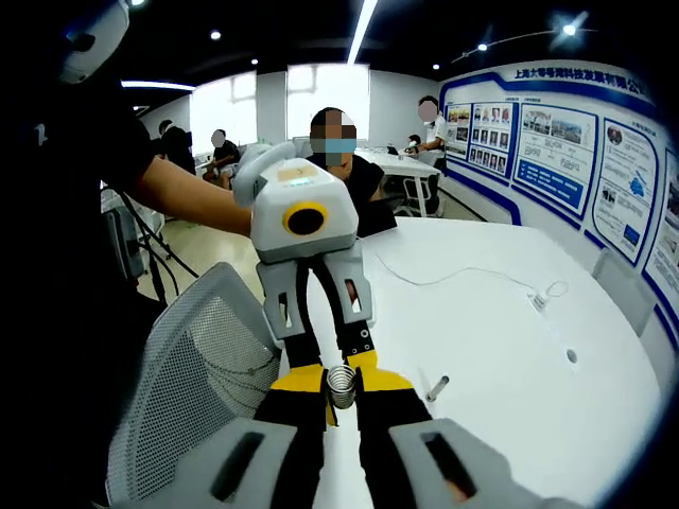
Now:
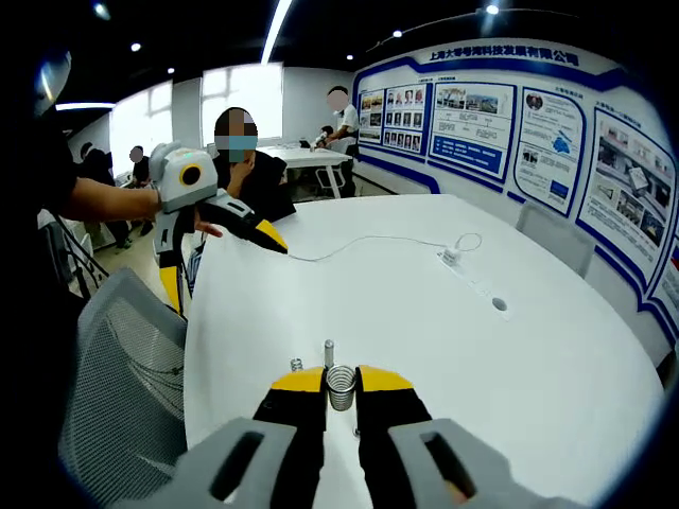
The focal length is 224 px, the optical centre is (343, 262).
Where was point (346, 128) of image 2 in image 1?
[440, 141]
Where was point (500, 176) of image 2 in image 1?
[579, 212]
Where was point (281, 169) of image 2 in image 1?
[379, 177]
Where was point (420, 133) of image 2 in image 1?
[506, 154]
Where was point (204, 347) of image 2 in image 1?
hidden
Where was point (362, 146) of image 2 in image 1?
[449, 161]
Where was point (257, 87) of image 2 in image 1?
[344, 87]
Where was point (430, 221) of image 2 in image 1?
[521, 257]
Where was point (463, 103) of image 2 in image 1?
[548, 128]
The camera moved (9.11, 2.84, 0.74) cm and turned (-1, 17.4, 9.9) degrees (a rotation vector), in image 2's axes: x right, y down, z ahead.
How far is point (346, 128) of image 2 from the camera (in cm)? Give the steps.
In image 1: (440, 141)
Lens distortion: too large to triangulate
Depth by eye ≈ 233.1 cm
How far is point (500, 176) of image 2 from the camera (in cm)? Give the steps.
In image 1: (579, 212)
Lens distortion: too large to triangulate
Depth by eye ≈ 170.4 cm
